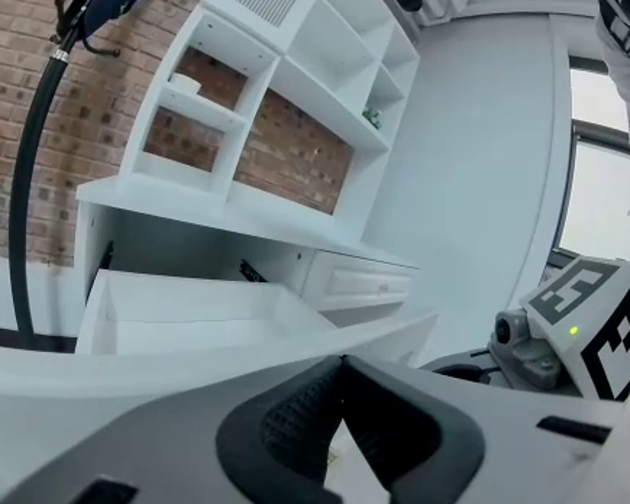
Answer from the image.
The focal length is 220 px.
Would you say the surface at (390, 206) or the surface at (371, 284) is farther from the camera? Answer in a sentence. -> The surface at (390, 206) is the more distant one.
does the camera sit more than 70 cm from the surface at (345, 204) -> yes
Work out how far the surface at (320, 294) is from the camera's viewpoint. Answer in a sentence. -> It's 50.3 cm away.
